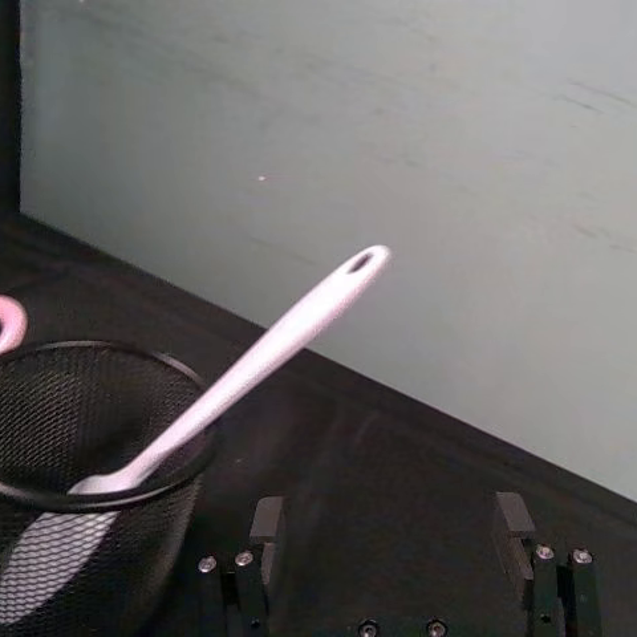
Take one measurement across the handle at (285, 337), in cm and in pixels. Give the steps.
Real span ≈ 13.4 cm
Edges: (125, 479), (387, 248)
Apparent span = √((387 − 125)² + (479 − 248)²) = 349 px
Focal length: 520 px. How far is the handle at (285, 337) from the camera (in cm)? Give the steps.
Depth = focal length × real span ÷ apparent span = 520 × 13.4 ÷ 349 = 20.0 cm
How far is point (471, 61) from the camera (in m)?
0.613
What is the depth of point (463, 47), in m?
0.609
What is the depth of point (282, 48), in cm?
66.9
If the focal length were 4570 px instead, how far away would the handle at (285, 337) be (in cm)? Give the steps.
Depth = focal length × real span ÷ apparent span = 4570 × 13.4 ÷ 349 = 175.5 cm
